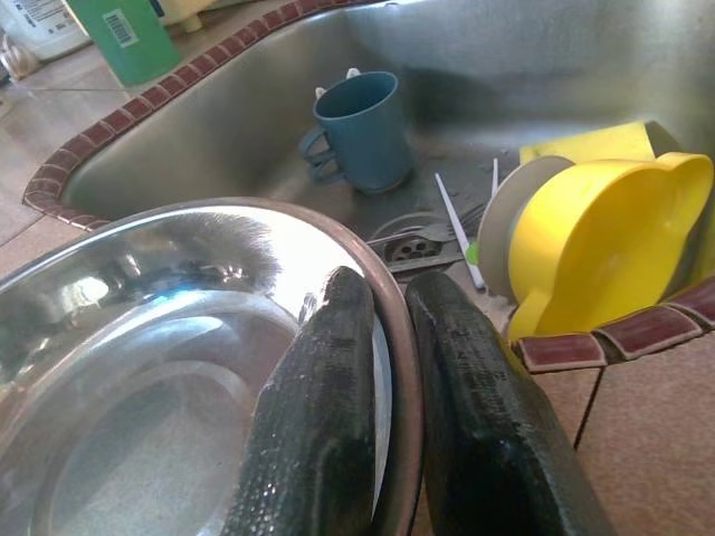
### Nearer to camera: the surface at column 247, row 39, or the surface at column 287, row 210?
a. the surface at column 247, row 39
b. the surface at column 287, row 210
b.

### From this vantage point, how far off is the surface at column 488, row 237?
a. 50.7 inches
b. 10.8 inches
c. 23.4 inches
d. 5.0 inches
b.

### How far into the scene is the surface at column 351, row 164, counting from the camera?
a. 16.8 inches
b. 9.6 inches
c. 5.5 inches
a.

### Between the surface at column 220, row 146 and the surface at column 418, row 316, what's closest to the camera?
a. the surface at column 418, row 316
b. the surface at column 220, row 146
a.

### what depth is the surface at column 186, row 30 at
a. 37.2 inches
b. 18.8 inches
b.

